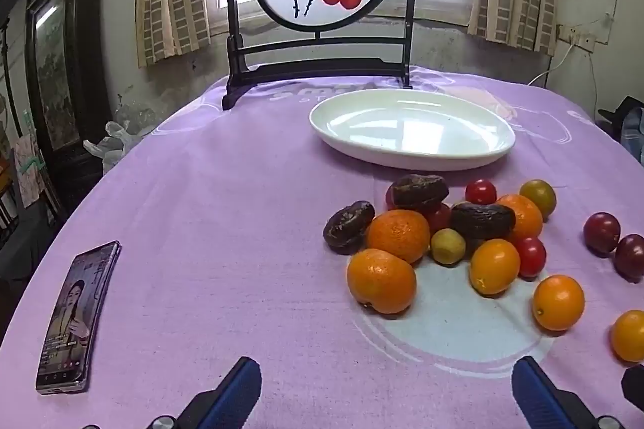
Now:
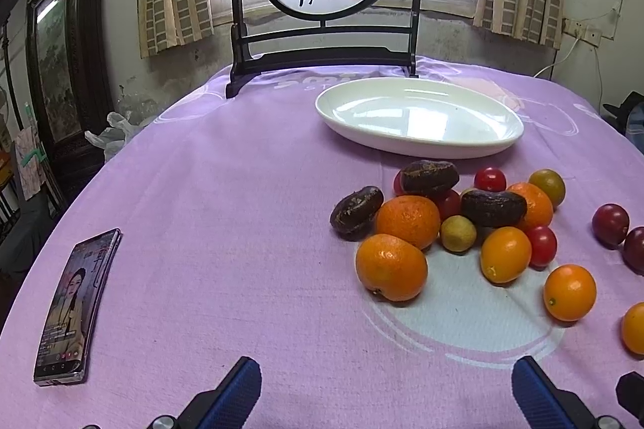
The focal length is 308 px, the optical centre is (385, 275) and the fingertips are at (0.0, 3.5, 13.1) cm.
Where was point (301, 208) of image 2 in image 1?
[295, 221]
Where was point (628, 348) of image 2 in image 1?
[617, 355]
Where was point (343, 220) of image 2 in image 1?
[335, 235]
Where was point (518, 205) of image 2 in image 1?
[506, 217]
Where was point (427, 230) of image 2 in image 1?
[416, 244]
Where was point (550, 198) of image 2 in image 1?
[540, 208]
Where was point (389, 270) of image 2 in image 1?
[378, 283]
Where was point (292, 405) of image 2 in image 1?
[285, 413]
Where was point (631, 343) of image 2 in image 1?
[620, 350]
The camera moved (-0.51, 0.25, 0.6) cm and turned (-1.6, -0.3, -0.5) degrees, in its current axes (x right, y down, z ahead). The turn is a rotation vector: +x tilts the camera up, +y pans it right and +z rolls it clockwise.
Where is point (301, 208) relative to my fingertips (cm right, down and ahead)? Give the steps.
Match in image 1: (295, 221)
Lens distortion: small
Without the rotation = (295, 221) rotated by (1.6, 0.3, 0.5) degrees = (297, 211)
Parallax in x = 297 - 301 = -4 px, too small to triangulate
Depth by eye ≈ 24.3 cm
Right of the camera ≈ -6.9 cm
Down from the camera ≈ -5.5 cm
From the fingertips = (right, down, depth) - fingertips = (-6.9, -5.5, 24.3) - (0.0, 3.5, 13.1) = (-6.9, -9.0, 11.2) cm
Between the fingers? no
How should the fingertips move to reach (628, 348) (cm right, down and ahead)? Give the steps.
Match in image 1: (617, 355)
Lens distortion: too large to triangulate
Depth by eye ≈ 16.9 cm
Right of the camera ≈ 17.8 cm
Down from the camera ≈ 5.4 cm
From the fingertips = (right, down, depth) - fingertips = (17.8, 5.4, 16.9) - (0.0, 3.5, 13.1) = (17.8, 1.9, 3.8) cm
Between the fingers? no
